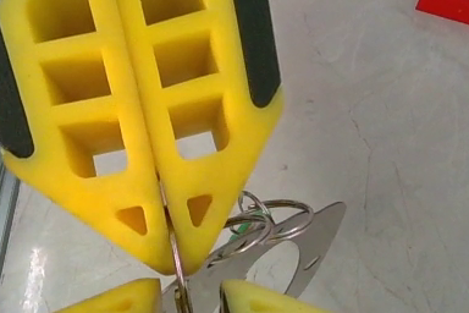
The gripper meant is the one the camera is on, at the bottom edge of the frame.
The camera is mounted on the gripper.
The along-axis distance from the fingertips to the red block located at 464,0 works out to 32 cm.
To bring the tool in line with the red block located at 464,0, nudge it right.
